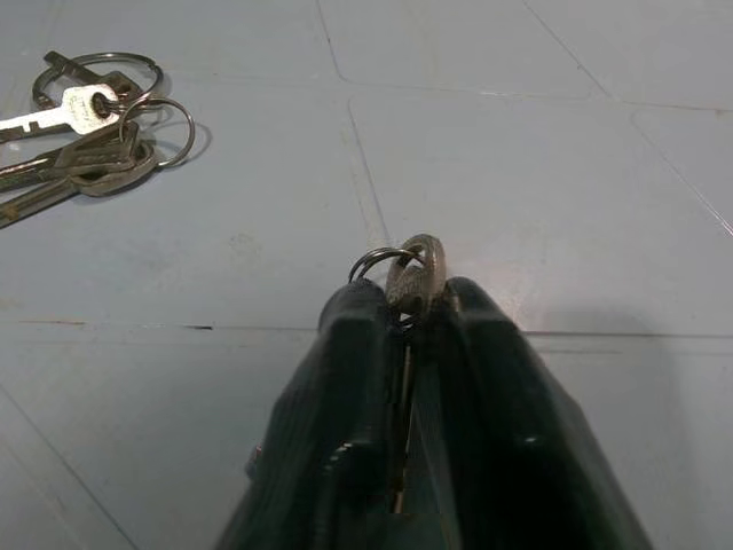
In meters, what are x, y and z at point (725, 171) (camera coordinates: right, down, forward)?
(0.128, -0.033, 0.163)

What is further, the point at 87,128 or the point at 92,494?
the point at 87,128

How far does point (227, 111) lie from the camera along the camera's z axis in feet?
0.502

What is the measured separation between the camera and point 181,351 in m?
0.100

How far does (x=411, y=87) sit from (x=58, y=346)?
14.0 centimetres

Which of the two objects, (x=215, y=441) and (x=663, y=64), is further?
(x=663, y=64)

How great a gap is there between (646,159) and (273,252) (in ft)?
0.442

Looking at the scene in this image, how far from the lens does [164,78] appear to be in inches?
6.29

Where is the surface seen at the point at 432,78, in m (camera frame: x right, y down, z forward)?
(0.027, -0.073, 0.181)

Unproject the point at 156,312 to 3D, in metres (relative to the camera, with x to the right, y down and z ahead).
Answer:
(-0.046, 0.010, 0.105)

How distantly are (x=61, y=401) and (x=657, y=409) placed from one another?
12.5 centimetres

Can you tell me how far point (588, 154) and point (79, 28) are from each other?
0.627ft

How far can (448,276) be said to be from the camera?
0.116 meters

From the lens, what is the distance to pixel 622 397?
10.4cm

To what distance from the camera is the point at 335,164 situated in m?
0.142

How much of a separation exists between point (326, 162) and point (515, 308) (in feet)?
0.231

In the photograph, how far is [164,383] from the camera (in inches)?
3.73

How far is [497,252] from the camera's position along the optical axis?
4.94 inches

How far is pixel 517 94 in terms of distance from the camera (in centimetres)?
18.0

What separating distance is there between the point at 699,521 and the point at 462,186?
0.097 meters

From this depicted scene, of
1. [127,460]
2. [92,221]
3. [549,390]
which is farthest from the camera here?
[92,221]

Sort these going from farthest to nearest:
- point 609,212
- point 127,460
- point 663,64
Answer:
point 663,64 > point 609,212 > point 127,460

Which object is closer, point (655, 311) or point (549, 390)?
point (549, 390)
